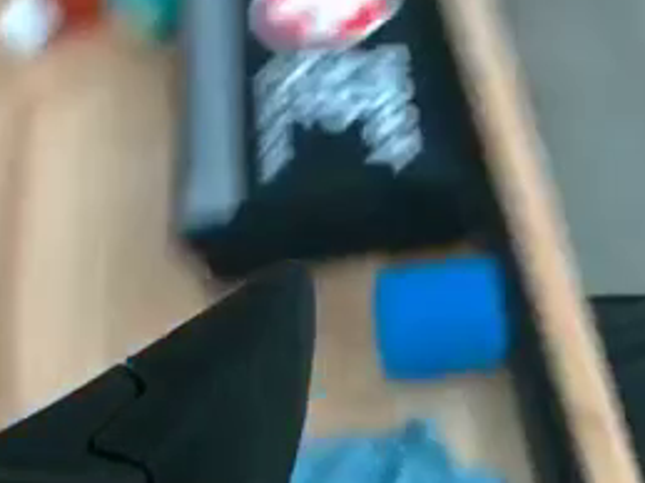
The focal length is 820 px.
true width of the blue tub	5 cm
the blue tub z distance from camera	34 cm
